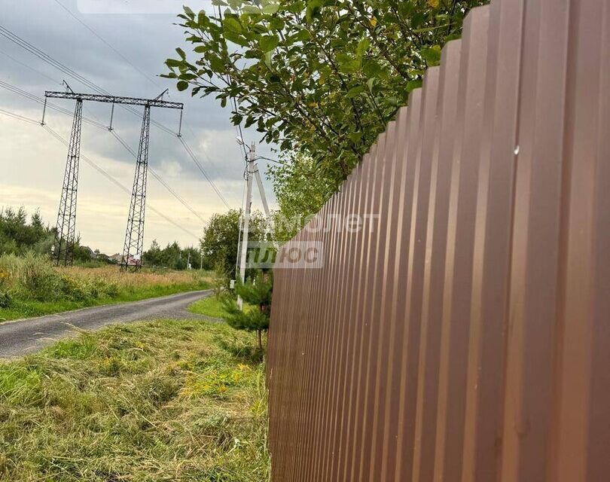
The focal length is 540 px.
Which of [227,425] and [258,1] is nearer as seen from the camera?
[258,1]

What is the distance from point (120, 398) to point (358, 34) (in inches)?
237

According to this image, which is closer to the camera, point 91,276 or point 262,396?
point 262,396

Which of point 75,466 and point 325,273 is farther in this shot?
point 75,466

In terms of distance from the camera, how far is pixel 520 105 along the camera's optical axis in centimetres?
82

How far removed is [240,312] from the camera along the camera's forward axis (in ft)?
37.2

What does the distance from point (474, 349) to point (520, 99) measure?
0.40 meters

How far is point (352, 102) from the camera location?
2883 millimetres

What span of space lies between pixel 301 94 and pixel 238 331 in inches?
518

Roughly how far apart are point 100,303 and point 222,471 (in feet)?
70.2

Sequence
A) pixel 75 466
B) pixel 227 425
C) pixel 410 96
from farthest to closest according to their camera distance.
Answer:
pixel 227 425, pixel 75 466, pixel 410 96

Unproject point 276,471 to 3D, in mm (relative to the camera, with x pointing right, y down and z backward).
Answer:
(-236, 1930, -4508)

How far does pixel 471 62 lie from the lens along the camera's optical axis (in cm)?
100

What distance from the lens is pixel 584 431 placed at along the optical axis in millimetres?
632

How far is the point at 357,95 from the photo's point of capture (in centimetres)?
259

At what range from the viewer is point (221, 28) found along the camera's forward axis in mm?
2861

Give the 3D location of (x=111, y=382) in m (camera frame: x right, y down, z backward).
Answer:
(-2.96, 2.17, -8.23)

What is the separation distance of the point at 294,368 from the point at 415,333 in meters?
2.99

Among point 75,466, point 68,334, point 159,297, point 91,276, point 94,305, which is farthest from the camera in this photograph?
point 159,297

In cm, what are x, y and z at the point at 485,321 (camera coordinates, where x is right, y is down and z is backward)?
(28, 12, -84)

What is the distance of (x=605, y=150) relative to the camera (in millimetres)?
639

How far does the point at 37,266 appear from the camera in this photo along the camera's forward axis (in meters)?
21.9

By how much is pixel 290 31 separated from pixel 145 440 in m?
4.77
